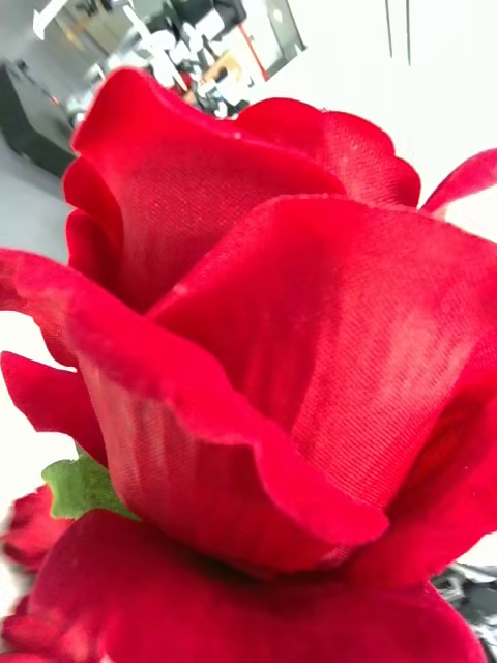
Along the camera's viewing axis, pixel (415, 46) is 443 cm out.
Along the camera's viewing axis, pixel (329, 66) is 560 cm out.
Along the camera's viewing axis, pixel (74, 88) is 312 cm out.
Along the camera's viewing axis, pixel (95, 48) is 449 cm out.
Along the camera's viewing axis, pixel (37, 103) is 228 cm out.
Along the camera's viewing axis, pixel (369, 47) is 510 cm out.
